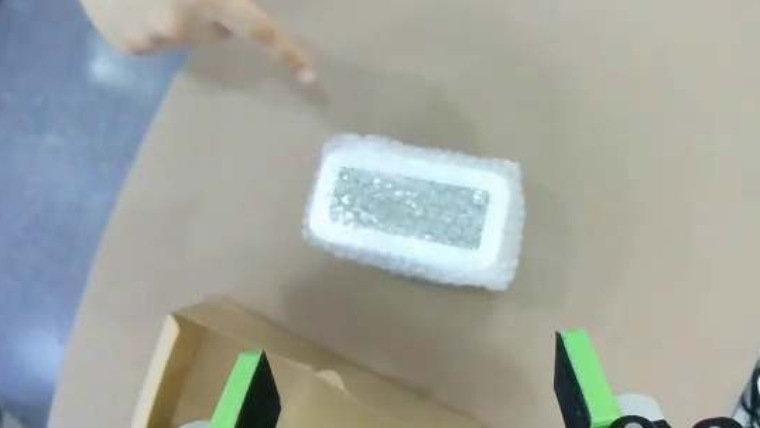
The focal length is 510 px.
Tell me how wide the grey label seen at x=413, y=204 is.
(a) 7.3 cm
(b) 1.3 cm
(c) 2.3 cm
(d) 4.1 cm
(d)
